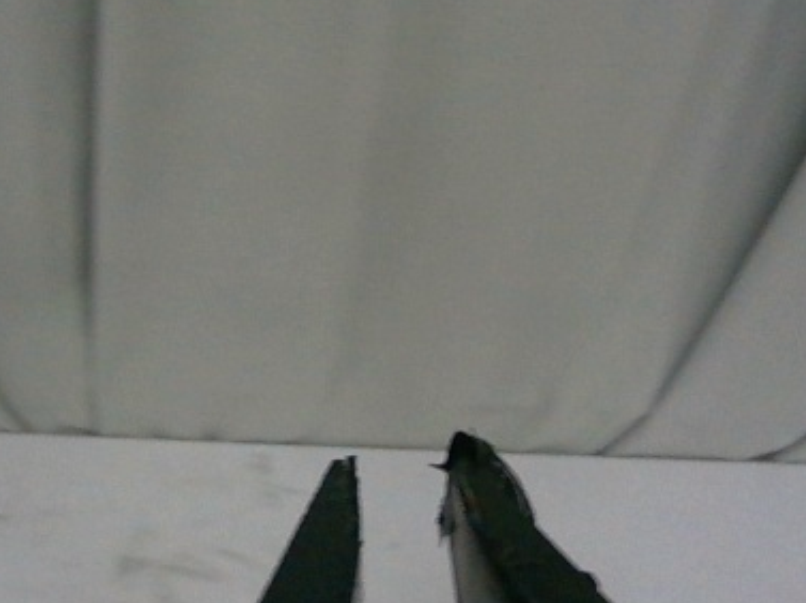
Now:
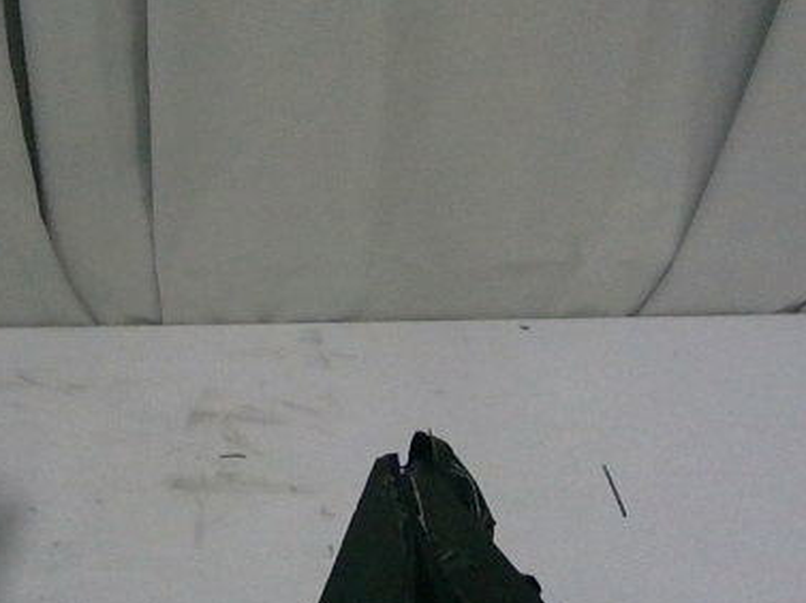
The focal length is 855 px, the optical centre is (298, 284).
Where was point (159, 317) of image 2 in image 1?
[95, 428]
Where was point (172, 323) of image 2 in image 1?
[109, 436]
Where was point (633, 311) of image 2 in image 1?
[600, 450]
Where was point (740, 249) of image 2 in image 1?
[721, 404]
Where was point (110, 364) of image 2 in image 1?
[35, 487]
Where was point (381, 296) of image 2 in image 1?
[338, 425]
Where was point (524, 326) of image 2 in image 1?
hidden
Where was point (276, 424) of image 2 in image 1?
[214, 579]
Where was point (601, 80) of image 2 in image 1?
[596, 238]
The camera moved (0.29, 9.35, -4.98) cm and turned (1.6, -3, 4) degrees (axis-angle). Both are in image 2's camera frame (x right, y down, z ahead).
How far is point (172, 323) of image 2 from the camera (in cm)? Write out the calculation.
Same point in image 1: (109, 436)
Lens distortion: small
Corrected for the turn = (109, 436) rotated by (-1.6, 3, -4) degrees = (166, 470)
Disparity in y = 470 - 323 = 147 px
Pixels from centre = 470 - 284 = 186 px
Depth = (focal length · move down - pixels from centre · move ahead) / disparity = (855 · 9.35 - 186 · (-4.98)) / 147 = (7994.25 - (-926.28)) / 147 = 8920.53 / 147 = 60.7 cm
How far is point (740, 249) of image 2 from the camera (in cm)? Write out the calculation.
Same point in image 1: (721, 404)
Lens distortion: small
Corrected for the turn = (721, 404) rotated by (-1.6, 3, -4) degrees = (789, 400)
Disparity in y = 400 - 249 = 151 px
Pixels from centre = 400 - 284 = 116 px
Depth = (focal length · move down - pixels from centre · move ahead) / disparity = (855 · 9.35 - 116 · (-4.98)) / 151 = (7994.25 - (-577.68)) / 151 = 8571.93 / 151 = 56.8 cm
